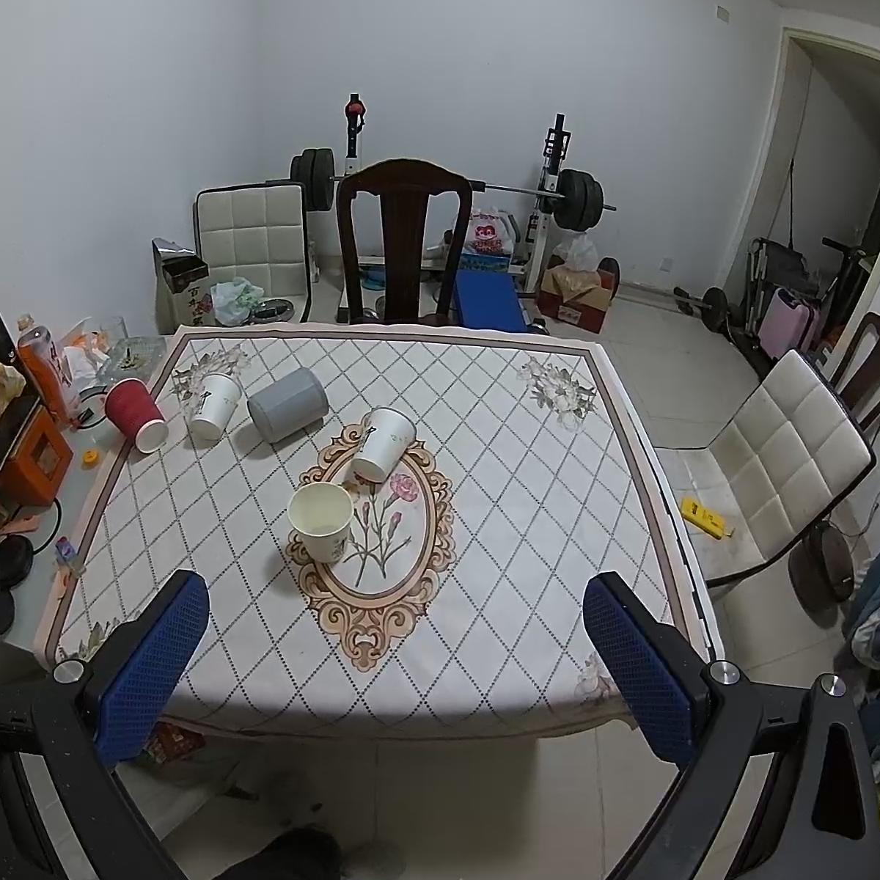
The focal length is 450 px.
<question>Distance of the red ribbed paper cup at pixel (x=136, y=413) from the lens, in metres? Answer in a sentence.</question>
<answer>The red ribbed paper cup at pixel (x=136, y=413) is at a depth of 0.627 metres.</answer>
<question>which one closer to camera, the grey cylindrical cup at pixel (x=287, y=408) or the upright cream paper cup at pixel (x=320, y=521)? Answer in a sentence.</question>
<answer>When the grey cylindrical cup at pixel (x=287, y=408) and the upright cream paper cup at pixel (x=320, y=521) are compared by distance to the camera, the closer is the upright cream paper cup.</answer>
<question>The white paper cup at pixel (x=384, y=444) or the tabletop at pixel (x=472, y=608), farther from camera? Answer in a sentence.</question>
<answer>Of the white paper cup at pixel (x=384, y=444) and the tabletop at pixel (x=472, y=608), the more remote from the camera is the white paper cup.</answer>
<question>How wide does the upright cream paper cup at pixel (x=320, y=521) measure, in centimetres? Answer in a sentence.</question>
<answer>The upright cream paper cup at pixel (x=320, y=521) has a width of 6.9 centimetres.</answer>
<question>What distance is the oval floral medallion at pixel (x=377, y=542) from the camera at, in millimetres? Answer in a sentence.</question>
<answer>The camera is separated from the oval floral medallion at pixel (x=377, y=542) by 580 millimetres.</answer>
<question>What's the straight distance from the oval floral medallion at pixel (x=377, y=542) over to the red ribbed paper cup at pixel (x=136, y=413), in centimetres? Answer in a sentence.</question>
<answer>Between the oval floral medallion at pixel (x=377, y=542) and the red ribbed paper cup at pixel (x=136, y=413), the distance is 42.3 centimetres.</answer>
